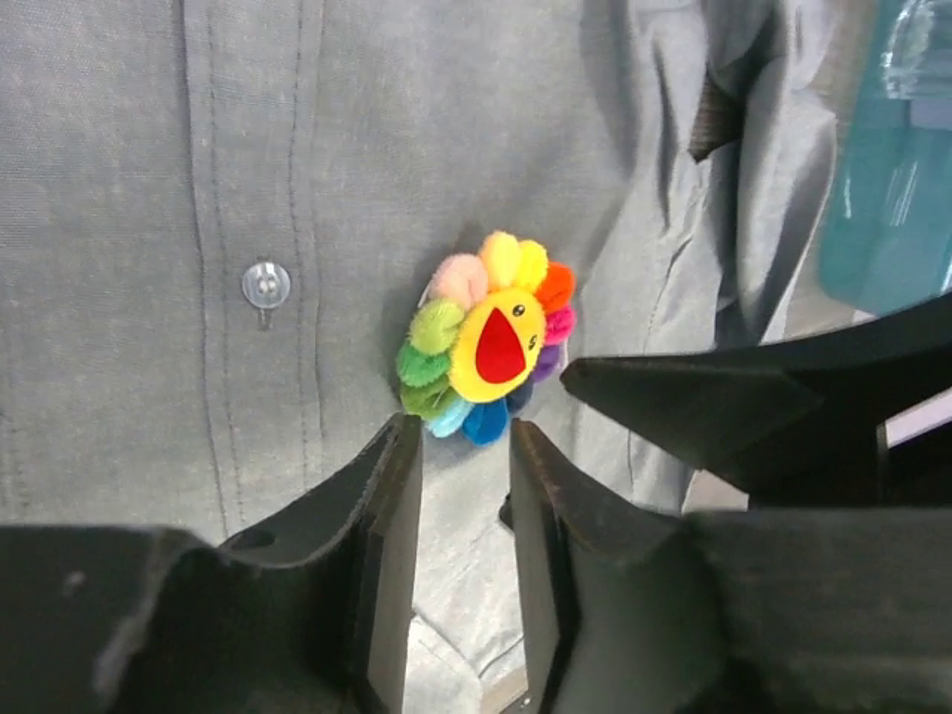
Question: How is the white button positioned relative to the camera? Give its x, y, z in mm, where the axes are x right, y down, z forward.
Answer: [-52, -19, 144]

Question: Using a camera-centered coordinate system with x right, y down, z forward, where is the rainbow flower brooch, in mm?
Answer: [5, -12, 180]

